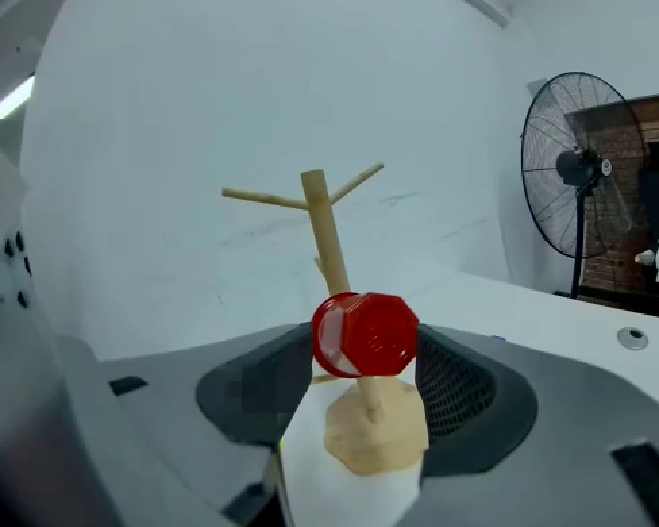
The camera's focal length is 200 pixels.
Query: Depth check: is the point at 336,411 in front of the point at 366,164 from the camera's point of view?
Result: yes
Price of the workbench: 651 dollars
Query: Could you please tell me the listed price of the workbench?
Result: 651 dollars
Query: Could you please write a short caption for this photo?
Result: A robot gripper holds a shiny item at a wooden stand with pegs, with a fan in the background.
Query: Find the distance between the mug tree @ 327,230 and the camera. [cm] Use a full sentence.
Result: Looking through the camera, the mug tree @ 327,230 is about 17.9 cm away.
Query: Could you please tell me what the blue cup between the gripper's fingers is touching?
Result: The cup between the fingers is actually red, not blue, and it appears to be by the wooden stand.
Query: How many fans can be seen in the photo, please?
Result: There is one fan in the photo.
